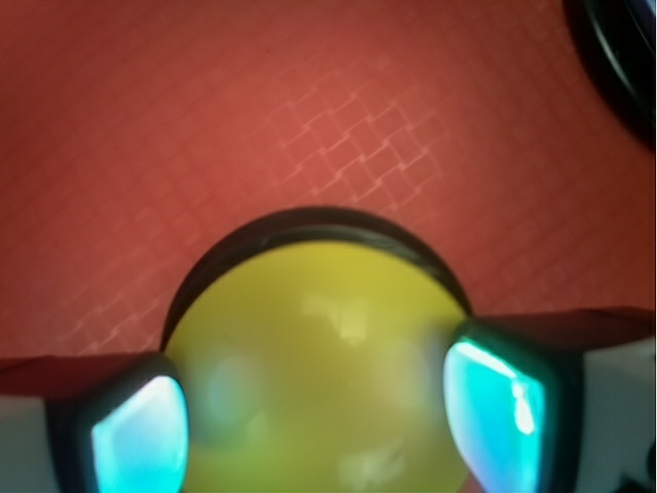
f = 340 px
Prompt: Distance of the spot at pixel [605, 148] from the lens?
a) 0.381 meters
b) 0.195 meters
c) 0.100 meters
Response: c

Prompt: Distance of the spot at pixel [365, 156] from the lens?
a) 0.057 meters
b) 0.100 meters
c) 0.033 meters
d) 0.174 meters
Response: b

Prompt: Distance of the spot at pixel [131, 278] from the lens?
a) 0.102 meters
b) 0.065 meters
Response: a

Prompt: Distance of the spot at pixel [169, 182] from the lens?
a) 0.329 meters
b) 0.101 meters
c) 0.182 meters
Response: b

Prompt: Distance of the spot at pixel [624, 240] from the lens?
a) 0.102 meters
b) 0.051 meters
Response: a

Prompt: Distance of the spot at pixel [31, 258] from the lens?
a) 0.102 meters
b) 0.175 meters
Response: a

